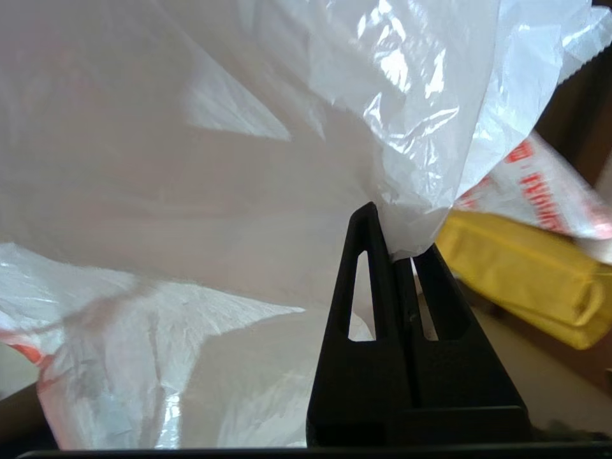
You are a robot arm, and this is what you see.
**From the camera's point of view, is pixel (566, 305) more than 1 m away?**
no

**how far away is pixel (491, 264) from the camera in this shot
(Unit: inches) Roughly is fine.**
32 in

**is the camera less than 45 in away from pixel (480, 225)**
yes

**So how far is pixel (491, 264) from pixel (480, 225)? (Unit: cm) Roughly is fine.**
8 cm

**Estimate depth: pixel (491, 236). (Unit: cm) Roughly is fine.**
80 cm

